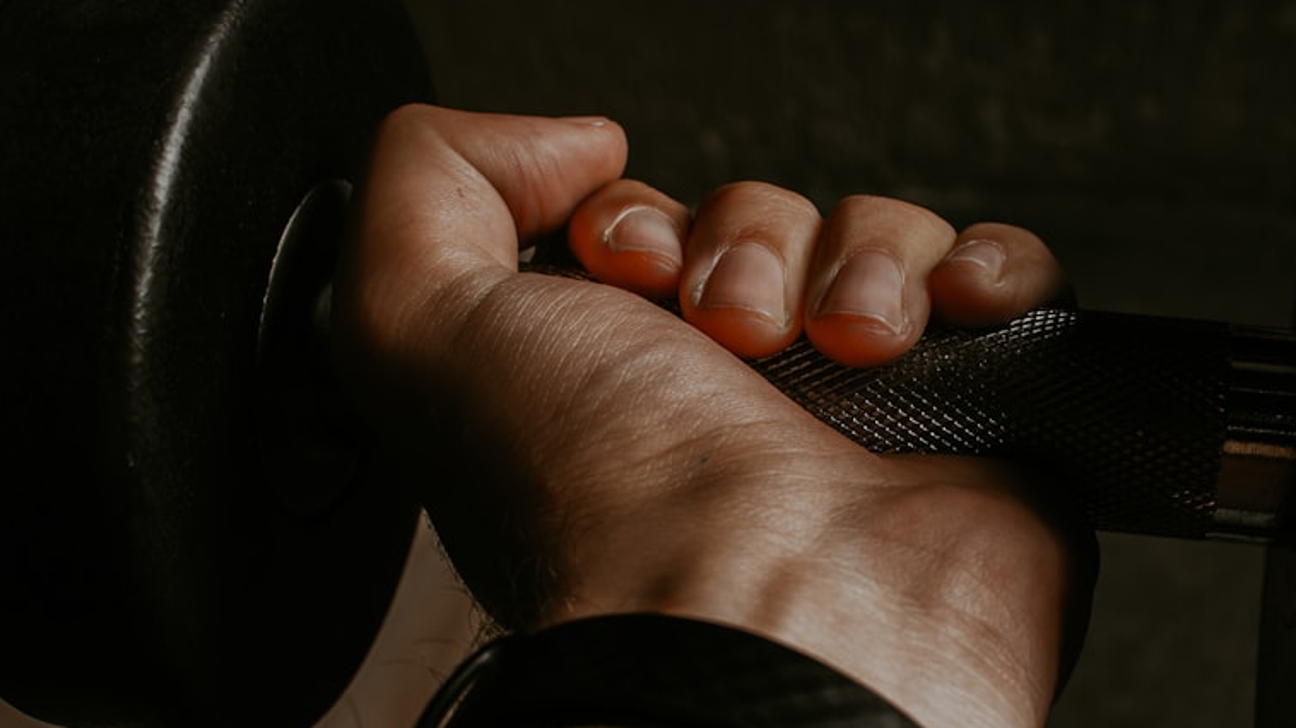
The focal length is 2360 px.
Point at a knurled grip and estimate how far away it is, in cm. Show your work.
Position in the image: (1071, 407)
Edges: (758, 366), (1291, 428)
Size in pixels = √((1291 − 758)² + (428 − 366)²) = 537 px
True size ≈ 8.4 cm
Distance from the camera = focal length × true size / size in pixels = 2360 × 8.4 / 537 = 36.9 cm
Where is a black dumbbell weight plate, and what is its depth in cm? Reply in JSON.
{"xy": [154, 342], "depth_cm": 35.5}
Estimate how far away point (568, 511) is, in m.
0.35
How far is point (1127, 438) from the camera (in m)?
0.37
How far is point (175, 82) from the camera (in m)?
0.36
